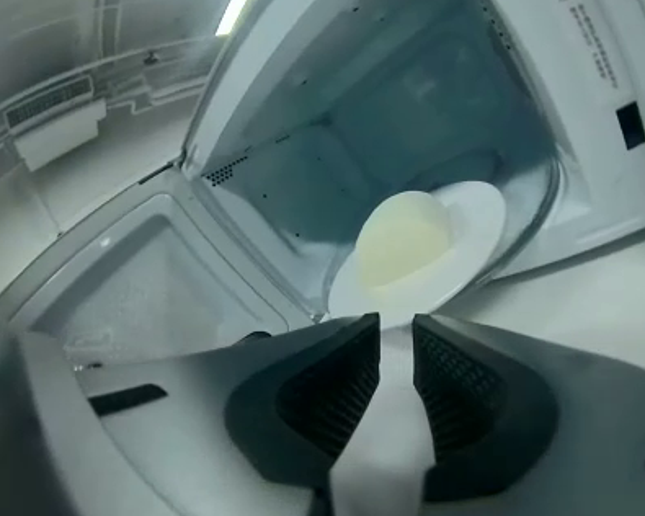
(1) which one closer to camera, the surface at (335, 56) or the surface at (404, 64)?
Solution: the surface at (335, 56)
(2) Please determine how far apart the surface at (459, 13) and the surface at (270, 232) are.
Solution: ~350 mm
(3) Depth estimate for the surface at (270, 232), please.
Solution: ~288 mm
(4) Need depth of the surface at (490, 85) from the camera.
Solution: ~213 mm
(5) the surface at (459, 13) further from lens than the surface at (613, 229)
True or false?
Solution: true
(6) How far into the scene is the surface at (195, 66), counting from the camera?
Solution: ~2686 mm
